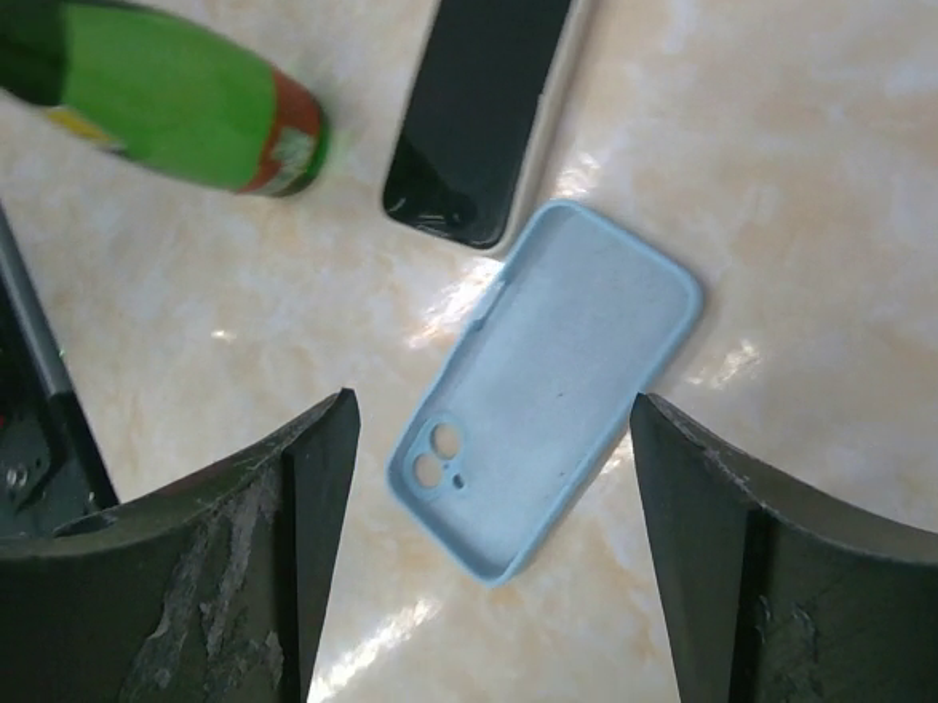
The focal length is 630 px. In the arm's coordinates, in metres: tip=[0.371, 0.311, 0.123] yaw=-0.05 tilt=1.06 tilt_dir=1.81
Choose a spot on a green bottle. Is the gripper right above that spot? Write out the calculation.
Green bottle: pixel (139, 80)
Going straight down, the gripper lands at: (622, 404)
Gap right in the image ≈ -0.160 m
Gap up in the image ≈ 0.123 m
Image right, in the arm's axes = (cos(yaw), sin(yaw)) = (cos(-0.05), sin(-0.05)) = (0.999, -0.050)
Image up, in the arm's axes = (-sin(yaw), cos(yaw)) = (0.050, 0.999)
Move = gap right × image right + gap up × image up = -0.160 × (0.999, -0.050) + 0.123 × (0.050, 0.999) = (-0.154, 0.131) m
New position = tip + move = (0.371, 0.311) + (-0.154, 0.131) = (0.217, 0.442) m
Length of the move = √((-0.154)² + 0.131²) = 0.202 m
Lined up (within 0.02 m)? 0.202 ≥ 0.02, so no
